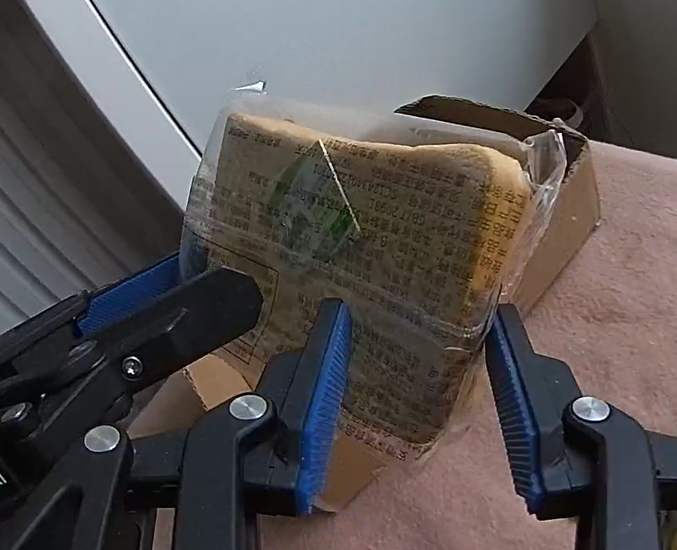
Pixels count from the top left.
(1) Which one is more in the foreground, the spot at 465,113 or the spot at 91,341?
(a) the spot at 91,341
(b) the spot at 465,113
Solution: a
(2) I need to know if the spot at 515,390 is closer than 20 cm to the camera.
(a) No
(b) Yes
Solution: b
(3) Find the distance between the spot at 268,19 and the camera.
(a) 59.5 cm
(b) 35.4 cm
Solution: b
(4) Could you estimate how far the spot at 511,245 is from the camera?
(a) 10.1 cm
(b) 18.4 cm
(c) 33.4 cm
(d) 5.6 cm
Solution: a
